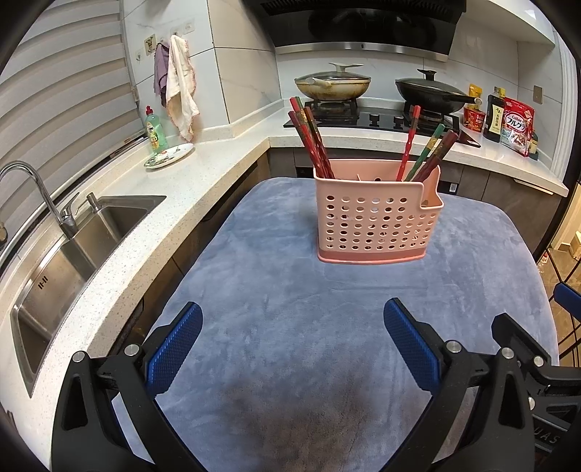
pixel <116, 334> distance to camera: 24.2 cm.
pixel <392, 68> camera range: 81.9 cm.
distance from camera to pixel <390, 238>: 30.1 cm.
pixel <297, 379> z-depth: 21.9 cm.
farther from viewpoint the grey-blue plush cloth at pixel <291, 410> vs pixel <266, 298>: Pixel <266, 298>.
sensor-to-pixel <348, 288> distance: 30.8 cm.
